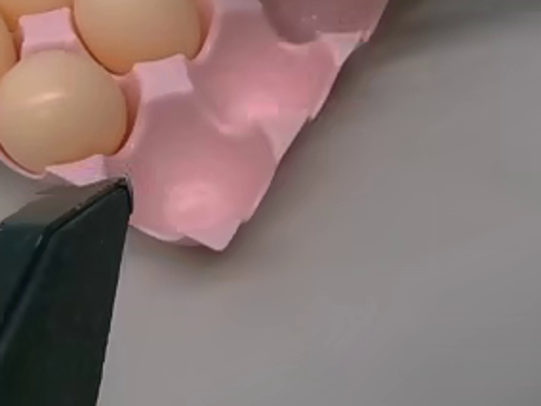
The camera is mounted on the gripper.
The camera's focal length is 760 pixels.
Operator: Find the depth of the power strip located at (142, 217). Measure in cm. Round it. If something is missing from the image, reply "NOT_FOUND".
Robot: NOT_FOUND
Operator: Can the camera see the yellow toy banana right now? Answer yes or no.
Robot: no
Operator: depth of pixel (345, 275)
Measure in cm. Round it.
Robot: 23 cm
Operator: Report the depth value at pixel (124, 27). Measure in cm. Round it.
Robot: 24 cm
